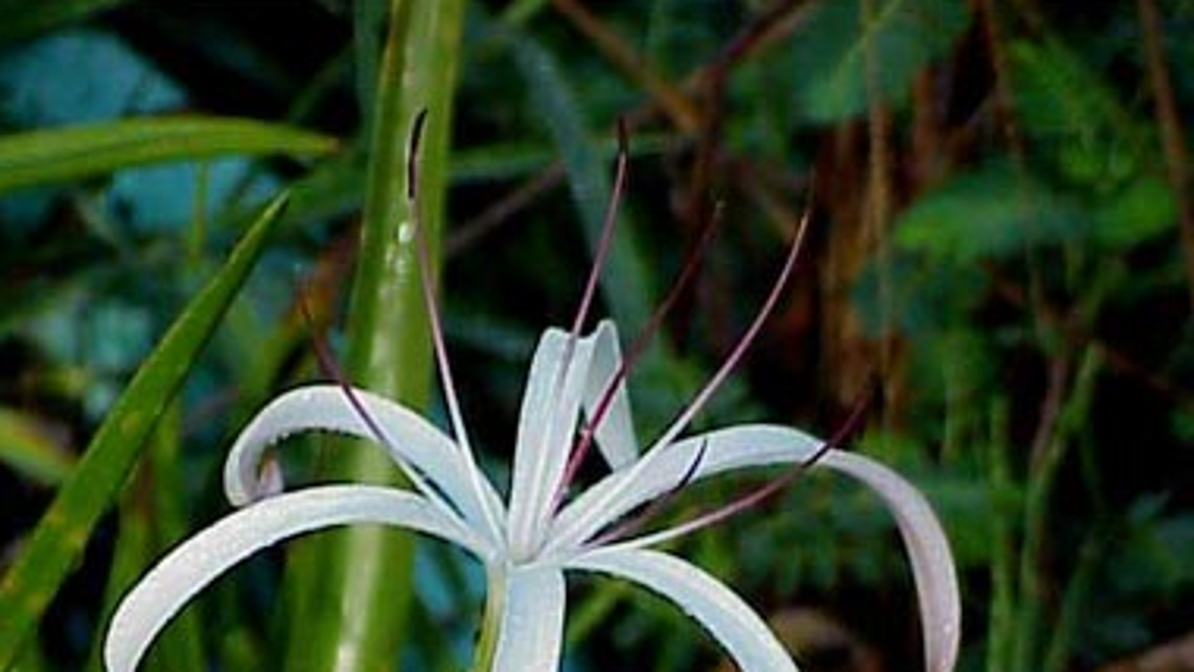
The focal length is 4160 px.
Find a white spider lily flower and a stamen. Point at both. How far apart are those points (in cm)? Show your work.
White spider lily flower: at (542, 566), depth ~ 70.1 cm
Stamen: at (435, 318), depth ~ 78.4 cm
Gap in the image plane ~ 5.8 cm
Depth gap = 78.4 - 70.1 = 8.3 cm
Total distance = sqrt(gap in the image plane**2 + depth gap**2) = sqrt(5.8**2 + 8.3**2) = 10.1 cm
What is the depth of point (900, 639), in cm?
126.9
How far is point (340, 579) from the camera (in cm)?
97.0
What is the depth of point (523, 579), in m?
0.697
